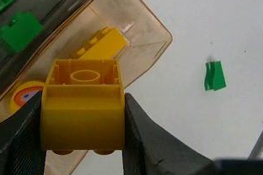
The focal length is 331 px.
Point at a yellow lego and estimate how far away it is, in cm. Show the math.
Position in the image: (82, 119)
Opposite edges: (41, 106), (124, 106)
Size in pixels = 124 - 41 = 83 px
Real size: about 3.1 cm
Distance from the camera = focal length * real size / size in pixels = 331 * 3.1 / 83 = 12.4 cm
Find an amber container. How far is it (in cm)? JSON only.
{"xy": [143, 34], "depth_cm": 32.1}
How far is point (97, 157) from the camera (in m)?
0.33
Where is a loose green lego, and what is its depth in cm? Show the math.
Position in the image: (214, 76)
Opposite edges: (215, 60), (215, 90)
Size in pixels = 90 - 60 = 30 px
Real size: about 3.4 cm
Distance from the camera = focal length * real size / size in pixels = 331 * 3.4 / 30 = 37.5 cm
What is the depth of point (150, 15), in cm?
29.1
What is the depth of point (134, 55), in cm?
34.2
